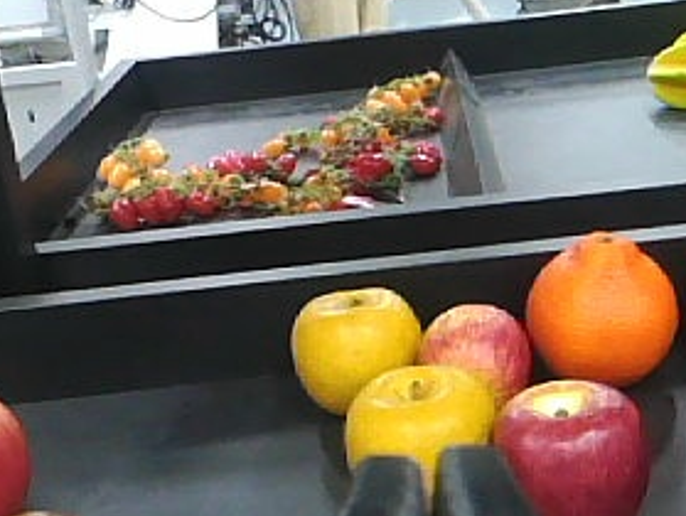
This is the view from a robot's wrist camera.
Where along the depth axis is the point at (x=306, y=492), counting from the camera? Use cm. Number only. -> 69.5
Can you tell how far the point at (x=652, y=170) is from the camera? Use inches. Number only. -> 44.8
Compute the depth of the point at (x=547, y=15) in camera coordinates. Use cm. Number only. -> 155.2
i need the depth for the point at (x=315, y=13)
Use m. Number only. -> 3.357
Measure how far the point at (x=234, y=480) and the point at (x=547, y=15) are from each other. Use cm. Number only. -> 99.9
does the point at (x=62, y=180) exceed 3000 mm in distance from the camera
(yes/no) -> no
